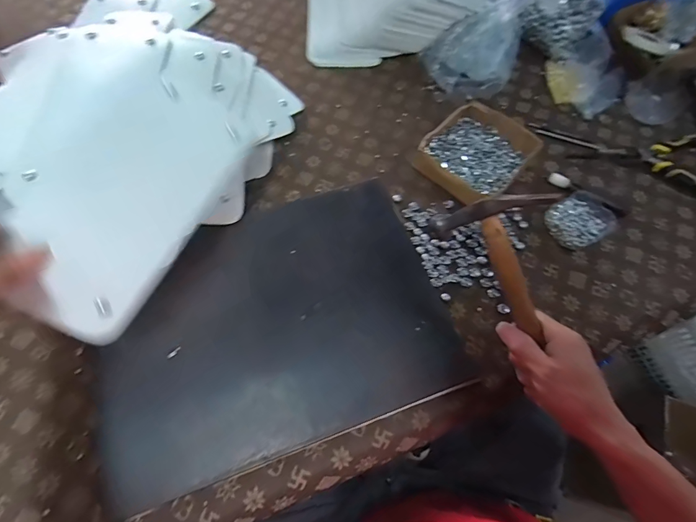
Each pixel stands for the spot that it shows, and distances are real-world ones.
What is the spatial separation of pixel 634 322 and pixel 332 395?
37.7 cm

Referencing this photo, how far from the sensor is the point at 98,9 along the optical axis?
0.655 meters

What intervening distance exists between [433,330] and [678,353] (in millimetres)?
925

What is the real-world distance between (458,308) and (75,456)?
17.53 inches

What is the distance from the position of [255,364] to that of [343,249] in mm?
175

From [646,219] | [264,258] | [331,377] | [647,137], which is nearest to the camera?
[331,377]

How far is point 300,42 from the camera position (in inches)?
25.67

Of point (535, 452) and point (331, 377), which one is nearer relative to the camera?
point (331, 377)

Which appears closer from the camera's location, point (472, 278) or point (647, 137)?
point (472, 278)

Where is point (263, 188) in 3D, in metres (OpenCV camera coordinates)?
(-0.118, -0.103, 0.532)

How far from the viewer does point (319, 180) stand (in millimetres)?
542

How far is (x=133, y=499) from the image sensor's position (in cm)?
37.4

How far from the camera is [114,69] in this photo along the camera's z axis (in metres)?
0.487

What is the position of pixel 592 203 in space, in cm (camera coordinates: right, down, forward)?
(32.8, -7.8, 50.9)

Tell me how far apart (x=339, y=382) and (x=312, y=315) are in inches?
3.25

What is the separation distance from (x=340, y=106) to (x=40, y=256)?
438 millimetres

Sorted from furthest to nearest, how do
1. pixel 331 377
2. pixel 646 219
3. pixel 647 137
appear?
pixel 647 137, pixel 646 219, pixel 331 377

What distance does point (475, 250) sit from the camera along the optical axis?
0.495 m

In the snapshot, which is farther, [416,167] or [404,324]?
[416,167]

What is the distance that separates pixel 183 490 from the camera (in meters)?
0.379

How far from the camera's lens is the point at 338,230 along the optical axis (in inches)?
19.60

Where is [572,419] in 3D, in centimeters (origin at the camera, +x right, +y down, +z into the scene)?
(21.7, 15.3, 36.5)

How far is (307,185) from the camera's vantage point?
0.537 m
